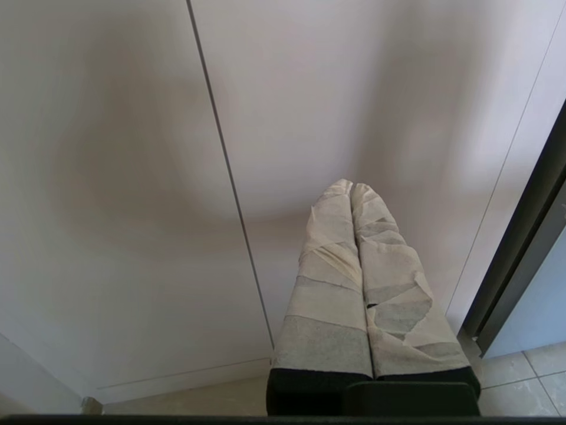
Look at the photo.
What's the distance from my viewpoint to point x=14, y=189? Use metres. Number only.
0.524

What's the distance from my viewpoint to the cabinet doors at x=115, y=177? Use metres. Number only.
0.537

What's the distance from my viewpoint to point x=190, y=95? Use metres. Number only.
0.473

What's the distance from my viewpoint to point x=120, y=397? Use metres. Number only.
0.987

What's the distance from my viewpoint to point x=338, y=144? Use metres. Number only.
0.549

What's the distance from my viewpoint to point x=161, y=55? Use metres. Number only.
0.437

